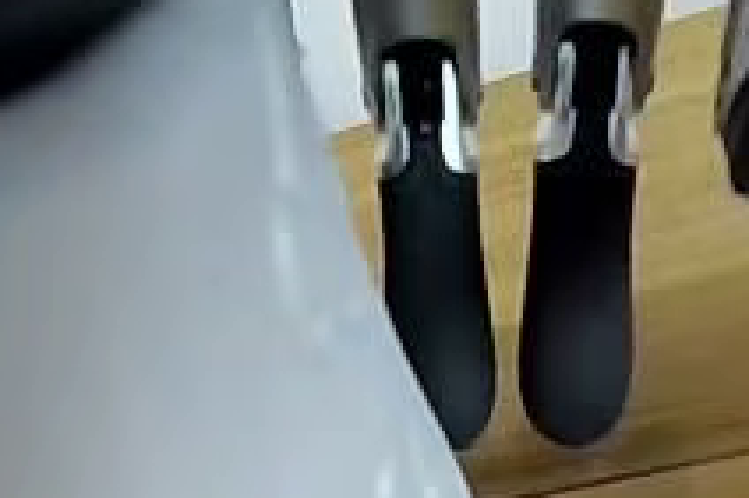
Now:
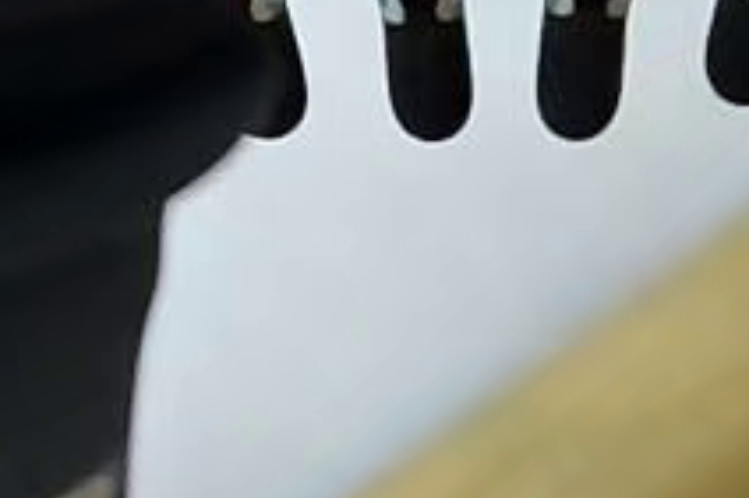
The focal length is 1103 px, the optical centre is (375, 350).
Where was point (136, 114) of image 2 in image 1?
on the gripper
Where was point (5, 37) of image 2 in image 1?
on the gripper
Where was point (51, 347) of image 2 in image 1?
on the gripper
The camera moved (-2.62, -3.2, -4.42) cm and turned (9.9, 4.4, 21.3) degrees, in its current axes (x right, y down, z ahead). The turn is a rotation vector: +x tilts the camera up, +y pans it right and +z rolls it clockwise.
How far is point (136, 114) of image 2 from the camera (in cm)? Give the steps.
Match in image 1: it moves with the camera, so can't triangulate
Depth by eye: about 5.7 cm
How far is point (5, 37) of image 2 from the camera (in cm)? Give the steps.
Match in image 1: it moves with the camera, so can't triangulate
Depth by eye: about 5.2 cm
